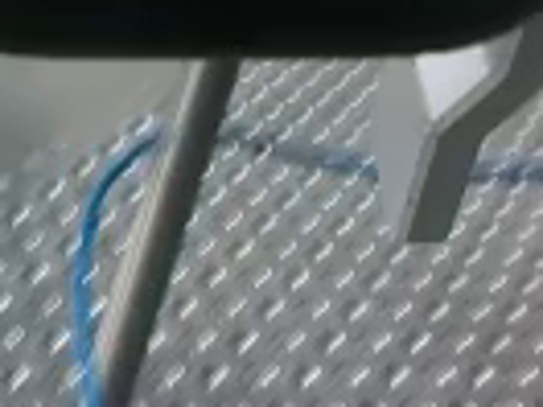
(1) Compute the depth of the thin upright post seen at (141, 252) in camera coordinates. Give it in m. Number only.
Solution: 0.267
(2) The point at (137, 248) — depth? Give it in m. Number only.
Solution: 0.267
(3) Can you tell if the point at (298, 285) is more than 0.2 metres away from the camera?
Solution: yep
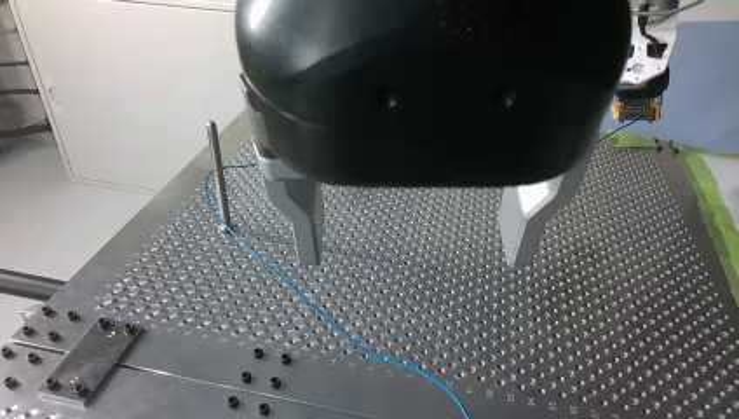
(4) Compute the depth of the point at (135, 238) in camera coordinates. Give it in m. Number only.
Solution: 0.692
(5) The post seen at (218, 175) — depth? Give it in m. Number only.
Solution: 0.666
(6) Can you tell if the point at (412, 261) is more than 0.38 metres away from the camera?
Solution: yep
